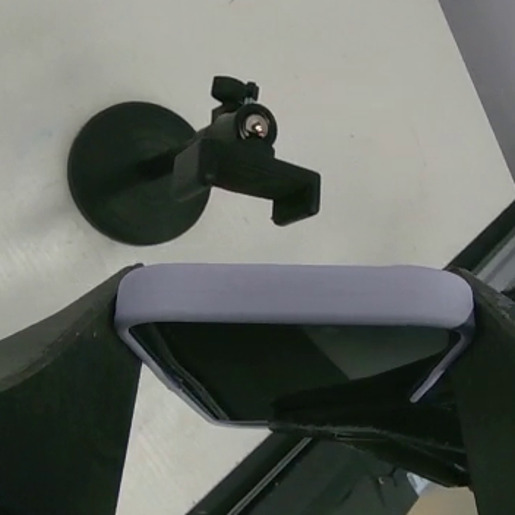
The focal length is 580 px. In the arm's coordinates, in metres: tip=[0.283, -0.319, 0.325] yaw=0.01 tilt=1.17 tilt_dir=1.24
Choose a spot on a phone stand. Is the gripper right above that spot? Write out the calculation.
Phone stand: at (147, 176)
Where the gripper would land: (298, 278)
Error right in the picture ≈ 0.072 m (as if seen from straight overhead; perspective puts the point's pixel left of the landing spot)
Error up in the picture ≈ 0.091 m
Picture right, in the arm's axes = (cos(yaw), sin(yaw)) = (cos(0.01), sin(0.01)) = (1.000, 0.010)
Picture up, in the arm's axes = (-sin(yaw), cos(yaw)) = (-0.010, 1.000)
Move = error right × picture right + error up × picture up = 0.072 × (1.000, 0.010) + 0.091 × (-0.010, 1.000) = (0.071, 0.092) m
Goal = tip + move = (0.283, -0.319) + (0.071, 0.092) = (0.354, -0.227) m
Length of the move = √(0.071² + 0.092²) = 0.116 m
Lined up (within 0.02 m)? 0.116 ≥ 0.02, so no
